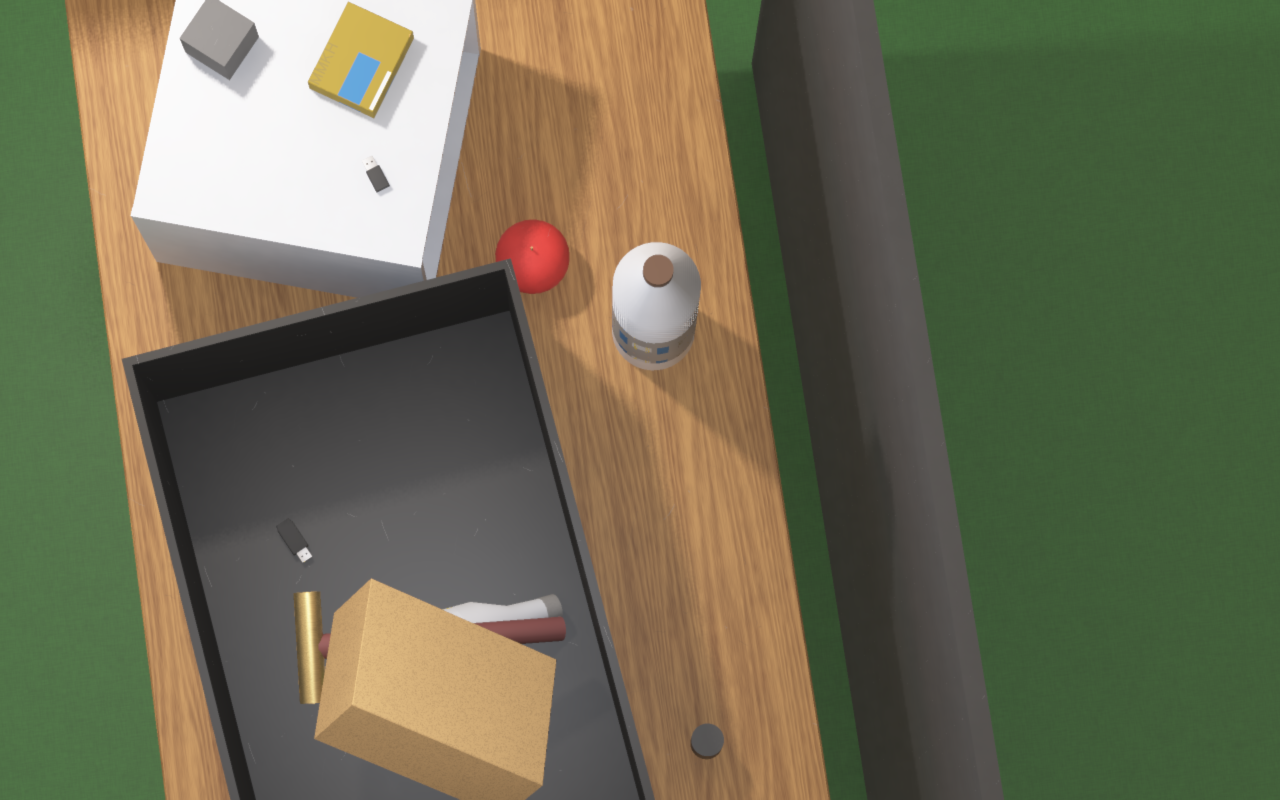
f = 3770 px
range the USB stick @ (294, 539) to the surface at (913, 437)	0.70 m
camera depth of the USB stick @ (294, 539)	3.93 m
camera range to the cylinder @ (707, 741)	3.87 m
the block @ (219, 37) range from camera	3.75 m
camera depth of the surface at (272, 697)	3.91 m
